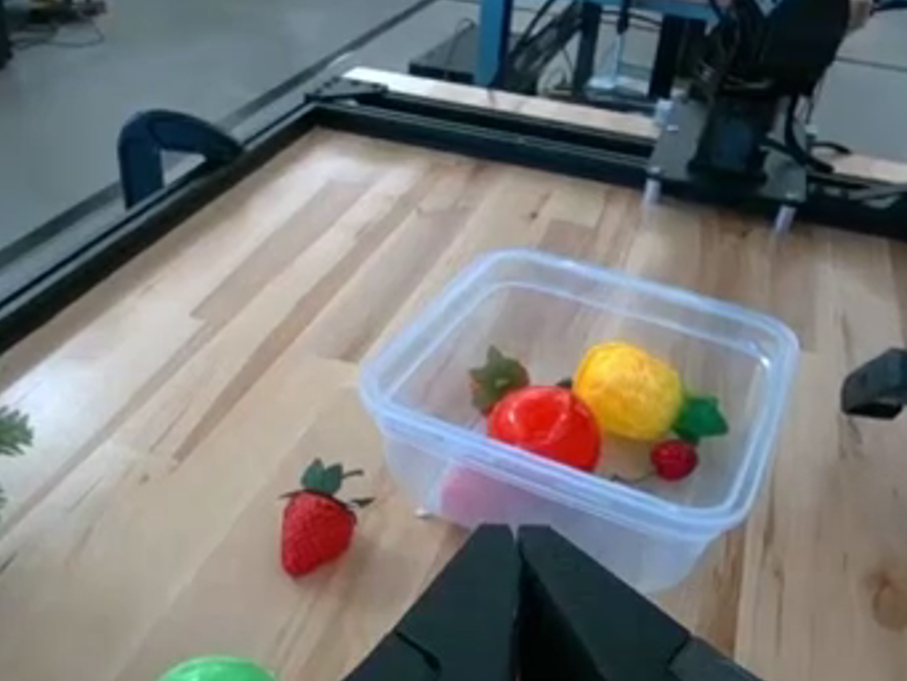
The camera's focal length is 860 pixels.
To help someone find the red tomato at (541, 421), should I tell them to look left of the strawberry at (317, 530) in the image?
No
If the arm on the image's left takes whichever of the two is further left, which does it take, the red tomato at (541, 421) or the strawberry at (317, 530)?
The strawberry
